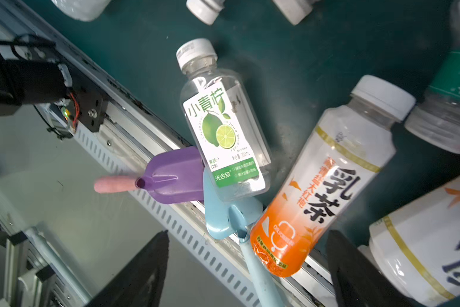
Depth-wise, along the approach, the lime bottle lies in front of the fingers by 119 millimeters.
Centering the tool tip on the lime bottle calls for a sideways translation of 18 millimeters left.
